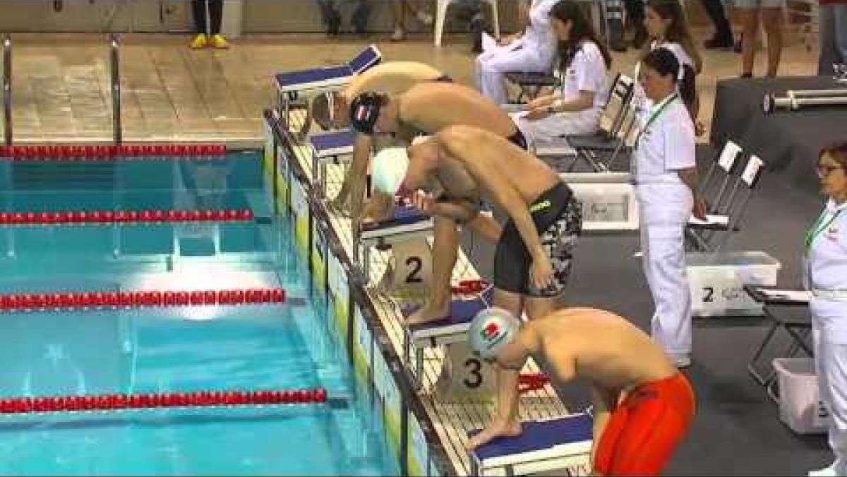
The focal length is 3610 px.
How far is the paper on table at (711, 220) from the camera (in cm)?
1558.6
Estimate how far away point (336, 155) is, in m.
18.20
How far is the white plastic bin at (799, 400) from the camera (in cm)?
1239.8
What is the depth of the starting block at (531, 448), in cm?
1085.2
